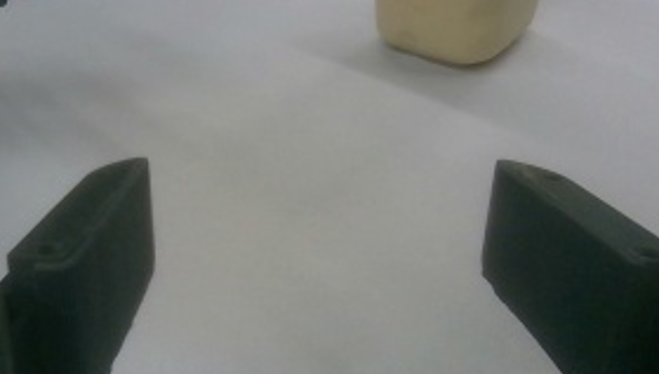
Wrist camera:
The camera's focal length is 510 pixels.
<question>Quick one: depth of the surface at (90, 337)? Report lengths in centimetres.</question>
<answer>6.9 cm.</answer>
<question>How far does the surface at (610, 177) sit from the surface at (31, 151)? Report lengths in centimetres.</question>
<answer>30.5 cm.</answer>
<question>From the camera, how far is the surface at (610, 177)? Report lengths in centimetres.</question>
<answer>24.9 cm.</answer>
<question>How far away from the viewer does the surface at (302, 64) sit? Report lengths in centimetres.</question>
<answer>33.9 cm.</answer>
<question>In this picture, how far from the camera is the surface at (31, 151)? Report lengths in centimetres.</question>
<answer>28.2 cm.</answer>
